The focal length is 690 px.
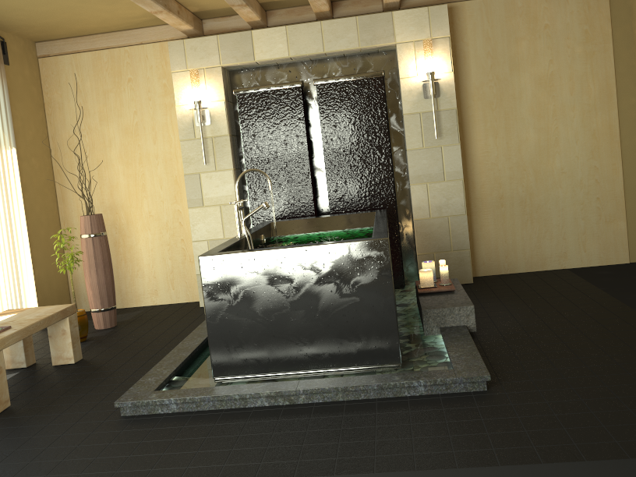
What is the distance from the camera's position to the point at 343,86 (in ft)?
19.8

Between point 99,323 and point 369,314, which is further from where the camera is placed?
point 99,323

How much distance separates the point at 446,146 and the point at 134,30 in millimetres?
3124

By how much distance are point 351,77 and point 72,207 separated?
9.82 feet

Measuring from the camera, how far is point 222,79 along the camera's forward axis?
20.1 ft

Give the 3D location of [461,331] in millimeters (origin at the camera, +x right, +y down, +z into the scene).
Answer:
(876, 566, 4245)

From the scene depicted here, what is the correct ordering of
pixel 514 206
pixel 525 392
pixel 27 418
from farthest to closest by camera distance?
pixel 514 206 → pixel 27 418 → pixel 525 392

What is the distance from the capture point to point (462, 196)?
604 cm

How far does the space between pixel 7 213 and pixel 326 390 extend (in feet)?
11.9

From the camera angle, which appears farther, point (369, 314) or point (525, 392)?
point (369, 314)

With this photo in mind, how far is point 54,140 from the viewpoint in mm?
6666

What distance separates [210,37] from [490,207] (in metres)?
2.97

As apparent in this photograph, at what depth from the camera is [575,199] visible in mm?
6271

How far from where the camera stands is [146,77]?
6.51 metres

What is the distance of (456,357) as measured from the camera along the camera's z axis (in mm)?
3736

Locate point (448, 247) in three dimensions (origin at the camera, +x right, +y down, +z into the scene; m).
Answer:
(1.15, 0.08, 6.10)

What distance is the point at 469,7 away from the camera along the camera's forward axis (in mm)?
6164

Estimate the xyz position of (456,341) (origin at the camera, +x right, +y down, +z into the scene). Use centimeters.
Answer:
(80, 60, 403)

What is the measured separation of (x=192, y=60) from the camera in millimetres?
6124

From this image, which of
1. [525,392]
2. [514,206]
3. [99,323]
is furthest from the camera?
[514,206]

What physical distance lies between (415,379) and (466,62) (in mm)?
3707

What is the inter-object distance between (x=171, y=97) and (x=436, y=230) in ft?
9.13
